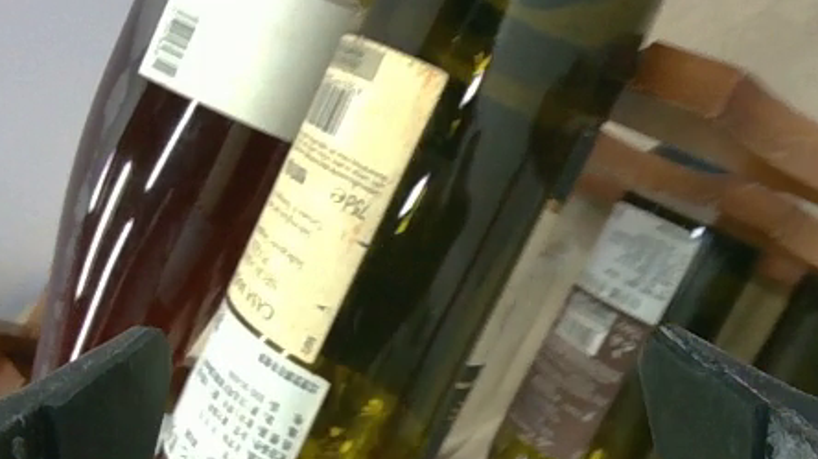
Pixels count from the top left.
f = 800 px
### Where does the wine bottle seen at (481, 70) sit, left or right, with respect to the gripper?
Pretty sure it's right.

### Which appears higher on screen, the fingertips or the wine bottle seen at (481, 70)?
The wine bottle seen at (481, 70) is higher in the 2D image.

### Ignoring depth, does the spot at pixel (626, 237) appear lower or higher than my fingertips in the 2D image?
In the 2D image, the spot at pixel (626, 237) appears higher than the fingertips.

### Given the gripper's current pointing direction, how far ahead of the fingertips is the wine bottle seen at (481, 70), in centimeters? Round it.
Approximately 7 cm.

